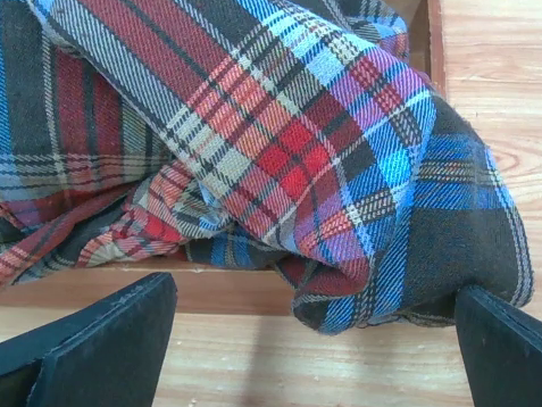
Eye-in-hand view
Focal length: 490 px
Please tell me the depth of point 263,217 as seen from the camera. Report lengths in cm. Tell me briefly. -> Close to 13.6cm.
Please tell me the depth of point 426,368 as seen from the camera. Report lengths in cm. Tell me briefly. -> I'd say 20.0cm.
Would point 292,397 be more than 10cm from the camera in this shot? -> yes
Which lies at a shorter distance from the camera: point 68,49 or point 239,385? Tell me briefly. -> Point 68,49 is the nearer one.
what is distance of point 315,241 to the camera
Report lengths in cm. Tell me briefly. -> Looks like 11.3cm.
Please report the distance between the lens and point 311,204. Report lengths in cm. Tell me briefly. -> Point 311,204 sits about 12.3cm away.
